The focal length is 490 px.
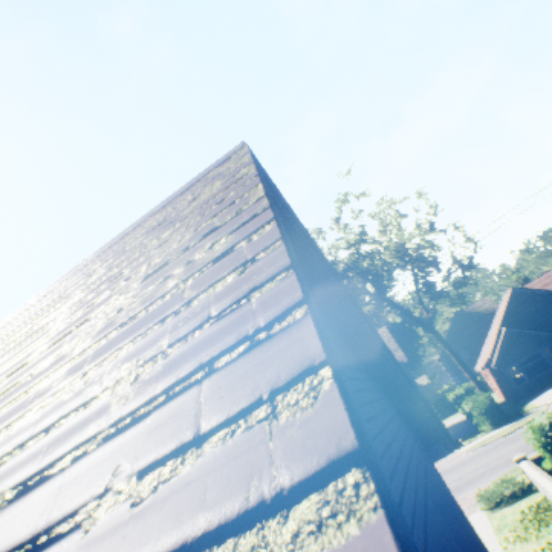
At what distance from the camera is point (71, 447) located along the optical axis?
5.50 ft

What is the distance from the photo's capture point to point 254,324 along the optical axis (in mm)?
1601

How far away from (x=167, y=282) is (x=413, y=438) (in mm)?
6900

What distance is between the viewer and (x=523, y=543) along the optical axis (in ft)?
42.4

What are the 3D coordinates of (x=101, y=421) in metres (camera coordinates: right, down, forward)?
(-0.63, 0.53, 1.70)

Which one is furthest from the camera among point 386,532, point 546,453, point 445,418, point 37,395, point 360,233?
point 445,418

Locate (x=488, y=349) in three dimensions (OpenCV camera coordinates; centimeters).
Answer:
(1826, 655, 4414)

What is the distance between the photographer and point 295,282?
66.4 inches

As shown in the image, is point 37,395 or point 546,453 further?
point 546,453

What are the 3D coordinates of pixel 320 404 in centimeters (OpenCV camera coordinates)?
(9, 28, 107)

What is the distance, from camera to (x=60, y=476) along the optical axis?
1.54 meters

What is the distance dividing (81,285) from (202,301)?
3.17 m

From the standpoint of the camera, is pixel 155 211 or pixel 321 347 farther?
pixel 155 211

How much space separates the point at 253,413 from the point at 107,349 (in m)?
1.44

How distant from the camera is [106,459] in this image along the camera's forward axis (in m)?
1.44

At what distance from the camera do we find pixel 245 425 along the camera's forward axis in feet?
3.83

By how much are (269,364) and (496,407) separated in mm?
36373

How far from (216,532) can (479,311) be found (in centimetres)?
8040

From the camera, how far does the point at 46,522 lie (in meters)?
1.34

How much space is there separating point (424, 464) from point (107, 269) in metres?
5.50

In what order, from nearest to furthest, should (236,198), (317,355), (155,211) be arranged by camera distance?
(317,355) → (236,198) → (155,211)

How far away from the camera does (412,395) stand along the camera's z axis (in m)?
8.21

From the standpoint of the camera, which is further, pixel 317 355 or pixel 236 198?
pixel 236 198
